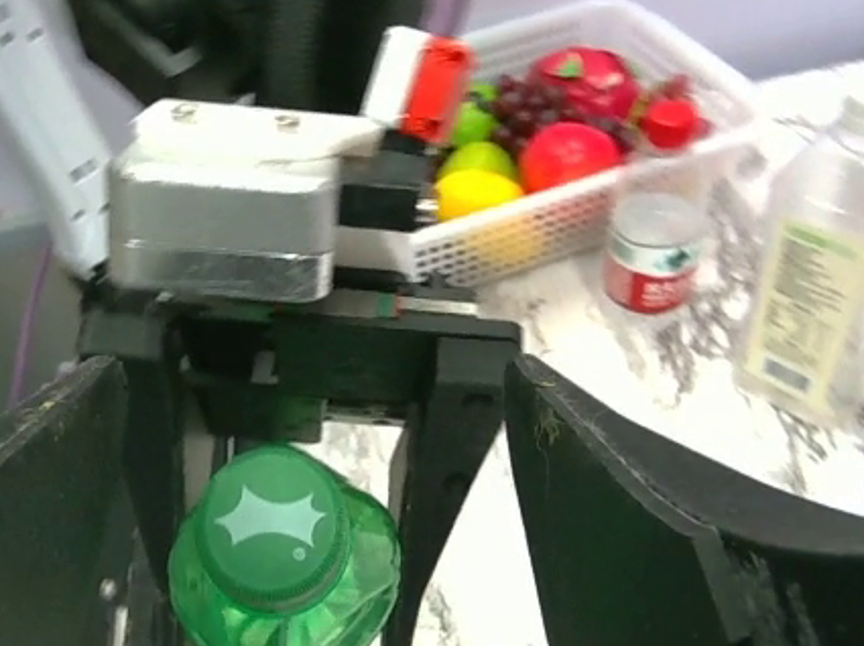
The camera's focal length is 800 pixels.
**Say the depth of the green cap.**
approx. 14.9 cm

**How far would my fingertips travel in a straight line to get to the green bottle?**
approx. 3.5 cm

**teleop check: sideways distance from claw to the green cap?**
0.8 cm left

